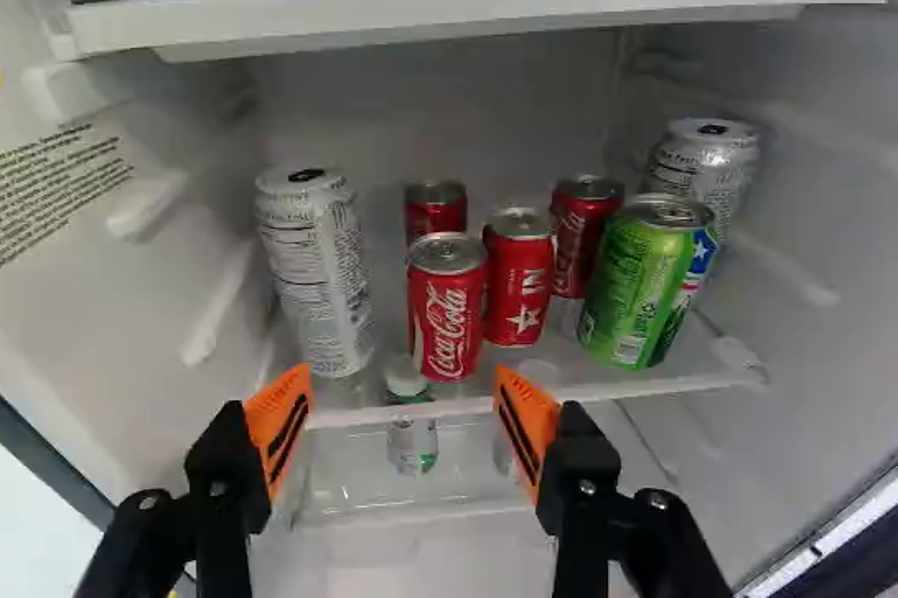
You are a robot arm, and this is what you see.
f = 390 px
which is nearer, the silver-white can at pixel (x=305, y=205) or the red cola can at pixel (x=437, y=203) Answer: the silver-white can
